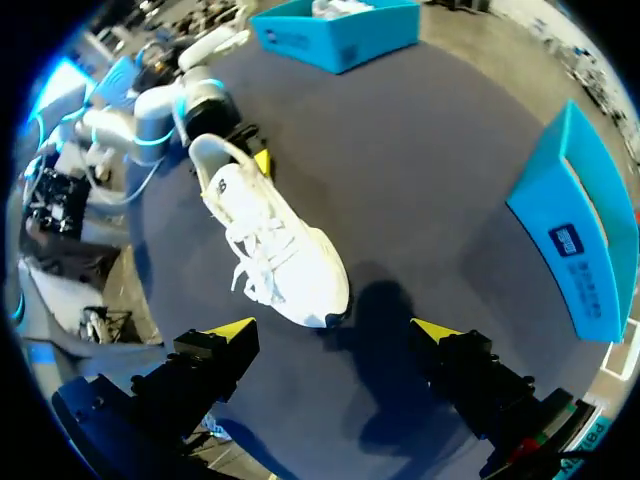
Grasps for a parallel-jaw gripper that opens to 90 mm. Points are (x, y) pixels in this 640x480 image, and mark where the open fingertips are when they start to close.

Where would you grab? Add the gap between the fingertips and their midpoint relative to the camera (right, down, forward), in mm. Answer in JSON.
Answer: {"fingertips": [[224, 241], [287, 197]], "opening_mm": 90, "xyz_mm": [-87, -28, 218]}

